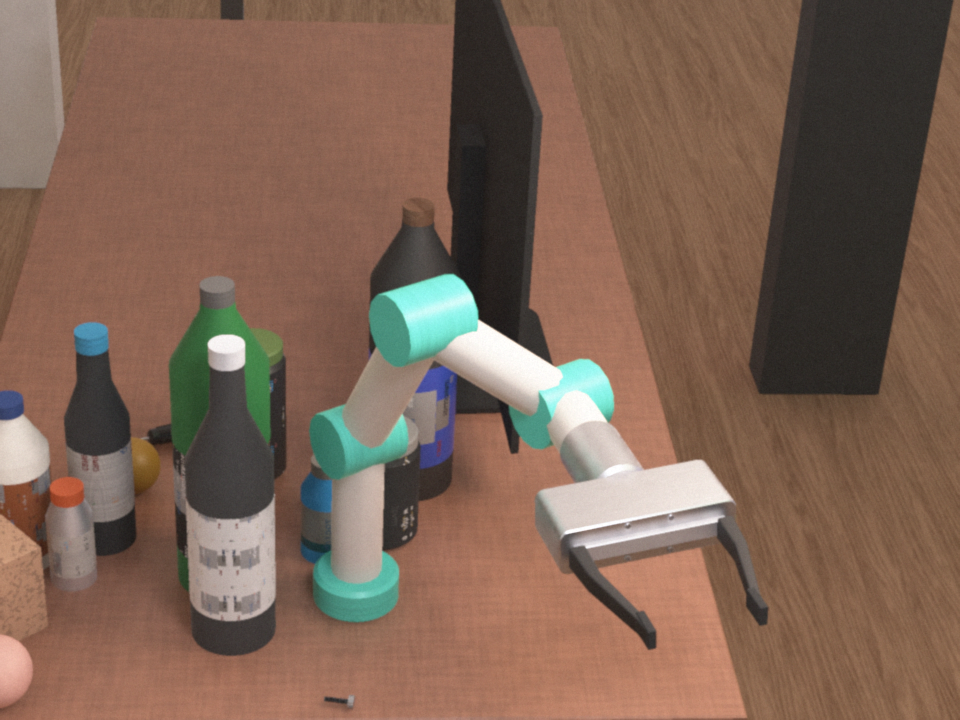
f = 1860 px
Query: Which is the more distant of point [176, 235] and the bottle near [230, 515]?
Result: point [176, 235]
Query: Find the depth of the monitor near [494, 186].
Result: 189 centimetres
Query: Give me the range from the camera to point [391, 573].
Result: 171 centimetres
Query: Give me the depth of point [56, 663].
Result: 163 centimetres
Query: Which is closer: point [50, 134], point [183, 529]?
Result: point [183, 529]
Query: From the viewpoint of this shot, is point [453, 276] under 80 centimetres away? (yes/no)
Result: no
Query: From this vantage point, how far off is point [96, 499]?
Result: 173 centimetres
